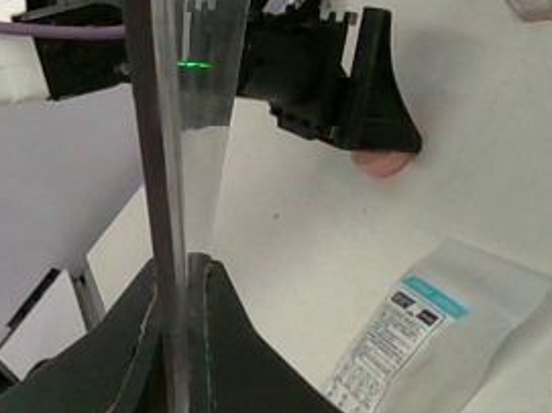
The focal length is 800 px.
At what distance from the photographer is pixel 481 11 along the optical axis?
0.65 meters

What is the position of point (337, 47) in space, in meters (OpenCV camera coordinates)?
(0.041, -0.109, 0.547)

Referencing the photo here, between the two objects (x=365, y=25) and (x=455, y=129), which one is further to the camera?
(x=455, y=129)

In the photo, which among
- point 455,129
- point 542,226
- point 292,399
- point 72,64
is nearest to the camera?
point 292,399

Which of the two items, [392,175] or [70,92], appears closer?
[70,92]

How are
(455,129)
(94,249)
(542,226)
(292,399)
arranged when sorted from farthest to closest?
1. (94,249)
2. (455,129)
3. (542,226)
4. (292,399)

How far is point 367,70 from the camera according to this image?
553mm

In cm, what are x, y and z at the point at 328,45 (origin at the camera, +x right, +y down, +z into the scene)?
(3.5, -10.9, 54.3)

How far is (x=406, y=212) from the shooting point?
599 millimetres

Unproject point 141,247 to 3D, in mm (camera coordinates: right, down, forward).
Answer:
(-146, 44, 855)

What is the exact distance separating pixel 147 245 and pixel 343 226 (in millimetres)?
279

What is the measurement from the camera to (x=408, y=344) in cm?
47.5

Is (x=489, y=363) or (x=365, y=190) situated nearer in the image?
(x=489, y=363)

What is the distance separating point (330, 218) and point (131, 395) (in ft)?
1.88

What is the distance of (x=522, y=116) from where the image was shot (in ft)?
1.86

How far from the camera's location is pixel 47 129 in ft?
2.90

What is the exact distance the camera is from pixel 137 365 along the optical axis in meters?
0.09

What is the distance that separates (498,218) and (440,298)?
8.4 centimetres

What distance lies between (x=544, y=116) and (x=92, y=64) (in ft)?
0.99

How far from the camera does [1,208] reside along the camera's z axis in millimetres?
904

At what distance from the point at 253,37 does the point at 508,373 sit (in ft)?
0.85

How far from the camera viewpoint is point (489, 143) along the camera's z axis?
574 millimetres

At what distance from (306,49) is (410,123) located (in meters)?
0.11
